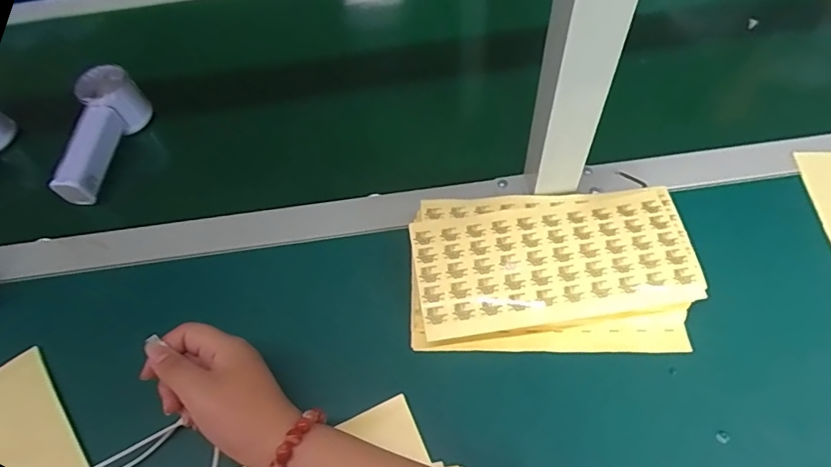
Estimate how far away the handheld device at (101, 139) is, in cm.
53.3
